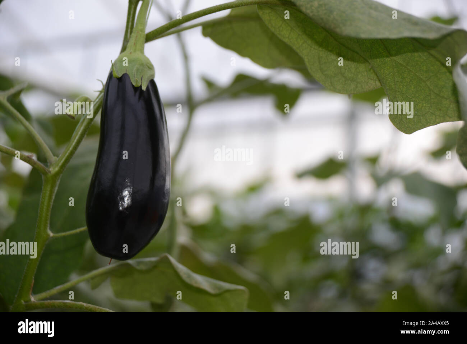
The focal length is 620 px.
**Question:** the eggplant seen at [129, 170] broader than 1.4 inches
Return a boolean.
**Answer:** true

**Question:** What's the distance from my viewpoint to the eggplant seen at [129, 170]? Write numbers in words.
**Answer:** nineteen inches

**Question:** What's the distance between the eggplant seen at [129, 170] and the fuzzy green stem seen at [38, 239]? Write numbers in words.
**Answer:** five inches

